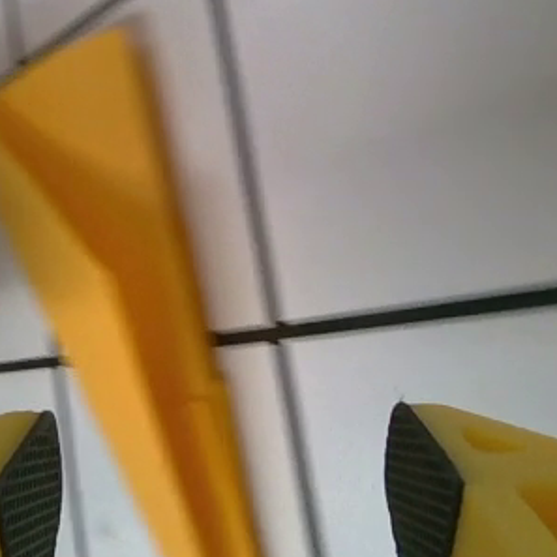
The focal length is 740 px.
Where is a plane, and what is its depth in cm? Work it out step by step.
Position in the image: (105, 259)
Edges: (37, 64), (256, 523)
Span in the image = √((256 - 37)² + (523 - 64)²) = 509 px
True span ≈ 14.9 cm
Distance from the camera = focal length × true span / span in the image = 740 × 14.9 / 509 = 21.7 cm
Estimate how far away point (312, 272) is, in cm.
16.2
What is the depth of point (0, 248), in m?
0.27
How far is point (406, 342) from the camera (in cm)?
14.5
